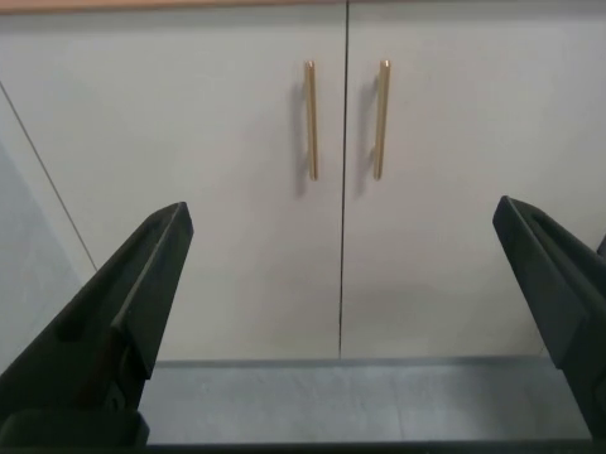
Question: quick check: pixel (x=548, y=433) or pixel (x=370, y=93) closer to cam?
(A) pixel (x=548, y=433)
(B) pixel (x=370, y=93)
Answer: (B)

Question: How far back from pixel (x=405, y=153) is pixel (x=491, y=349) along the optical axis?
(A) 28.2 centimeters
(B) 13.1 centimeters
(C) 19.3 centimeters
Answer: (A)

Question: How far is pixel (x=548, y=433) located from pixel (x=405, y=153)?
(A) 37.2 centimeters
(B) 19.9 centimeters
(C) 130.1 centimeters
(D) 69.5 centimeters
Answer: (D)

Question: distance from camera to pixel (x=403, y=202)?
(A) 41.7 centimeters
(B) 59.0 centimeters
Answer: (B)

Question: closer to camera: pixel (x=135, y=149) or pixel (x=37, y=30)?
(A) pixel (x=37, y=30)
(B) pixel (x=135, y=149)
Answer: (A)

